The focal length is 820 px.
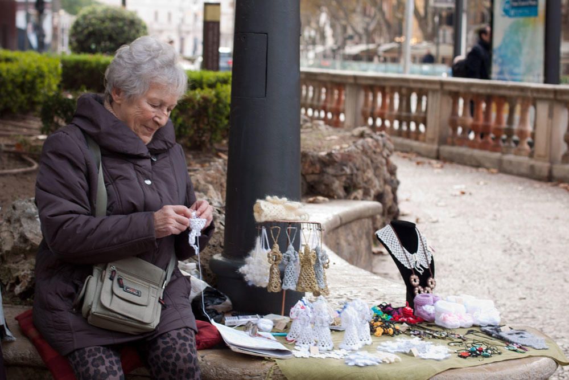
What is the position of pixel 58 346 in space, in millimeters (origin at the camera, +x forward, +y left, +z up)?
(3254, 890, -615)

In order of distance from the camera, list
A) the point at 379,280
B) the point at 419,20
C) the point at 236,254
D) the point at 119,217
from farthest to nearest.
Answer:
the point at 419,20
the point at 379,280
the point at 236,254
the point at 119,217

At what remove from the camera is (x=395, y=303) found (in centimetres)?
448

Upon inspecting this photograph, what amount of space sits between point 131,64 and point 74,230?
73cm

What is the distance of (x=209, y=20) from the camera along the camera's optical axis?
13.5 metres

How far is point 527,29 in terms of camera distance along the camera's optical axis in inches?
513

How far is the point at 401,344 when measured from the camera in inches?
147

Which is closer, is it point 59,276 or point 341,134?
point 59,276

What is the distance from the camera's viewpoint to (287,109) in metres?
4.09

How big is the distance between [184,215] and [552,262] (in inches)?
190

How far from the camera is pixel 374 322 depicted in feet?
13.1

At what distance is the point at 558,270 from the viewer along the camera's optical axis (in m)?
7.04

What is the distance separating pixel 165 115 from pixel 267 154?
0.72 metres

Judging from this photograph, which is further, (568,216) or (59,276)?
(568,216)

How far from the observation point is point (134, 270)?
3.36 metres

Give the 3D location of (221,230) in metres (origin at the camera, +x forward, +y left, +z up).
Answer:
(4.92, 0.38, -0.24)

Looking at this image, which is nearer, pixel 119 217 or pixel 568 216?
pixel 119 217

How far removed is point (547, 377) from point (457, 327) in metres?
0.55

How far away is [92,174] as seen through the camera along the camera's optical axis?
10.9 feet

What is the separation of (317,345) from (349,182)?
4027 mm

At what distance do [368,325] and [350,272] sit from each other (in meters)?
1.38

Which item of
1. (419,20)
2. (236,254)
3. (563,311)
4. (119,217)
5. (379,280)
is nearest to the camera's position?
(119,217)

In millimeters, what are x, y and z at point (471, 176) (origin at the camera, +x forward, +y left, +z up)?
(11383, -2581, 189)
